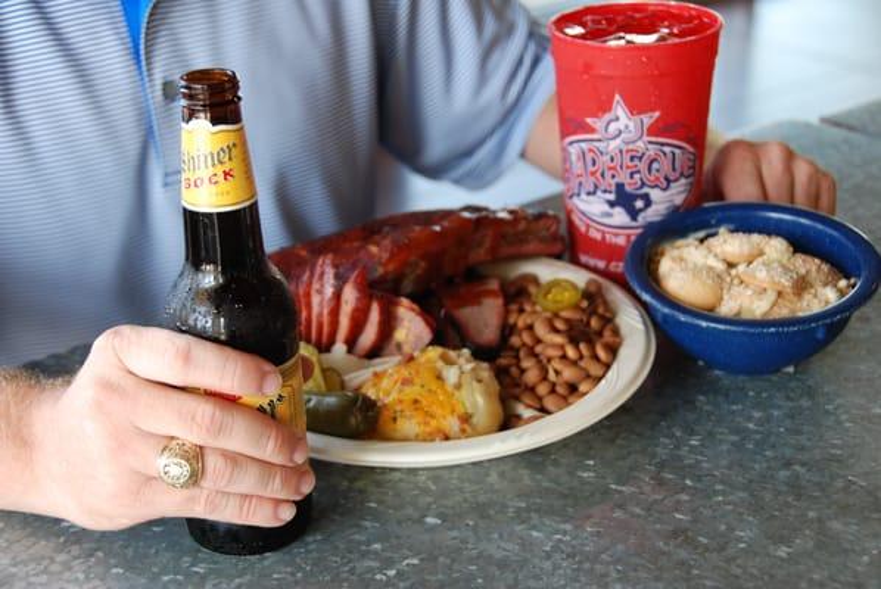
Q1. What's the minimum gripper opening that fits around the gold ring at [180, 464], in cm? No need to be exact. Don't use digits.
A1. Two centimetres

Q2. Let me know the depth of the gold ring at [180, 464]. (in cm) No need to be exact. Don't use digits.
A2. Seventy-four centimetres

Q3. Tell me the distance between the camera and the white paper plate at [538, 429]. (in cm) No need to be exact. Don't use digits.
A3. Eighty-two centimetres

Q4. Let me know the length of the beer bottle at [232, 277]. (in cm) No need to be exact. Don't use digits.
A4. Twenty-two centimetres

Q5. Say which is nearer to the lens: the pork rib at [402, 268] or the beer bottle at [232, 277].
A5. The beer bottle

